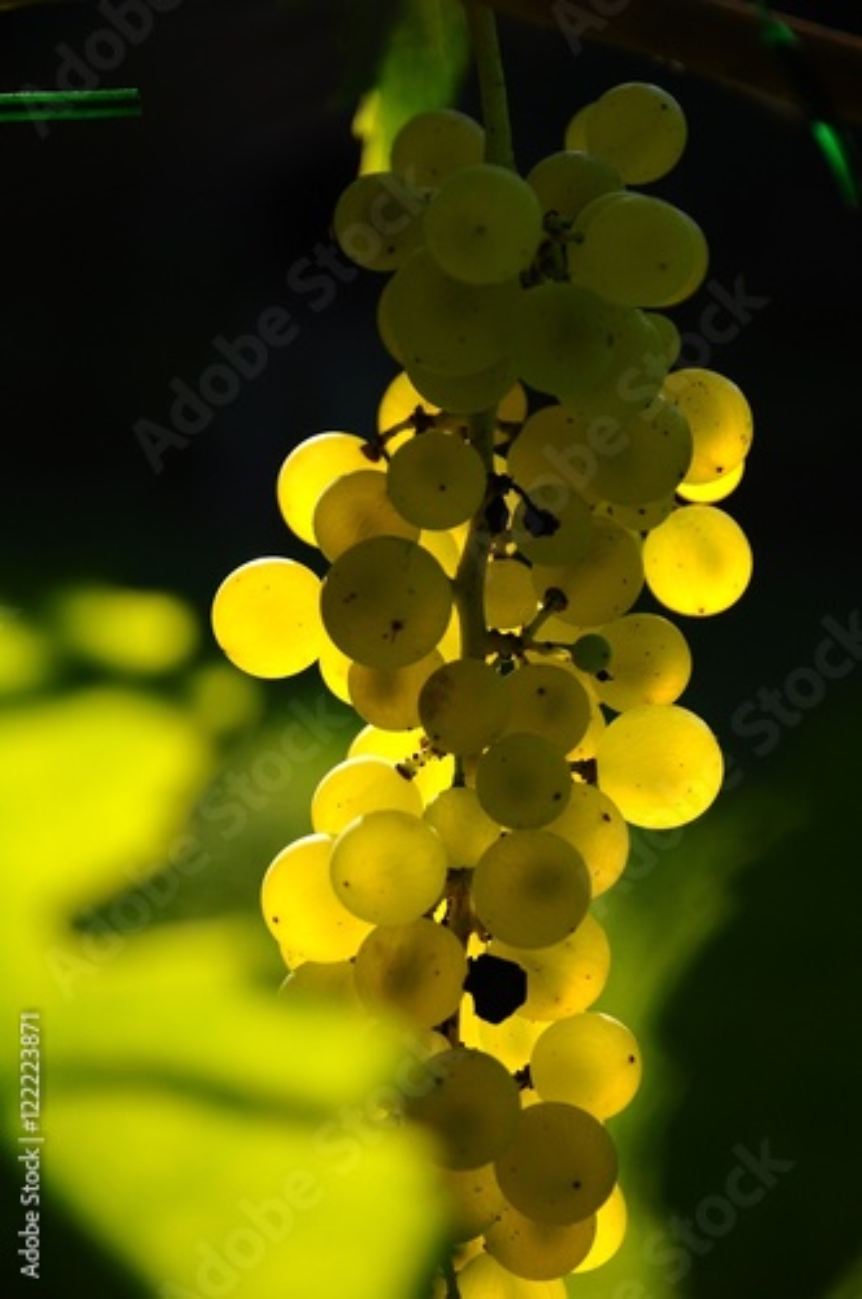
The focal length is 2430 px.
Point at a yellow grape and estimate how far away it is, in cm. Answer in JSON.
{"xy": [268, 617], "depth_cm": 29.4}
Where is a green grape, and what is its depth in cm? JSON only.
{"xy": [385, 601], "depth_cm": 26.4}
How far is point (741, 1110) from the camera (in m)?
0.412
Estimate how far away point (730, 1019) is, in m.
0.416
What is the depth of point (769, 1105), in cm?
42.1
